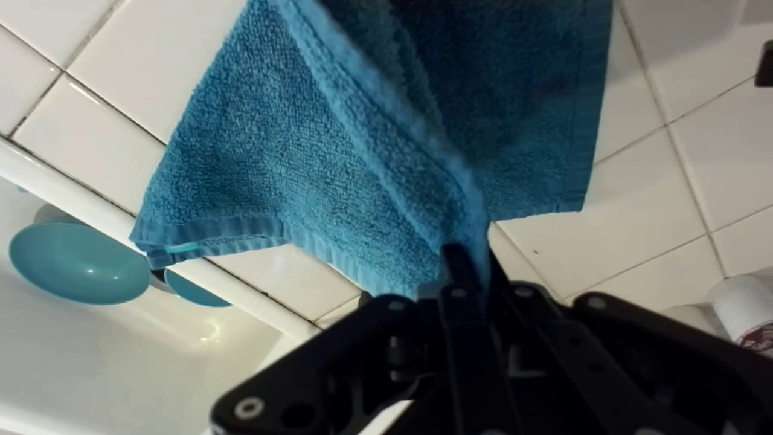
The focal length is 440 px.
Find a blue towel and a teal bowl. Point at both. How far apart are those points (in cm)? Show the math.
Blue towel: at (388, 127), depth ≈ 15.7 cm
Teal bowl: at (68, 258), depth ≈ 52.8 cm
Difference in the image plane ≈ 39.0 cm
Depth difference = 52.8 - 15.7 = 37.1 cm
Total distance = sqrt(difference in the image plane^2 + depth difference^2) = sqrt(39.0^2 + 37.1^2) = 53.8 cm
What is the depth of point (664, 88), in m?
0.23
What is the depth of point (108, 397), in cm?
58.3
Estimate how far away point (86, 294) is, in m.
0.56
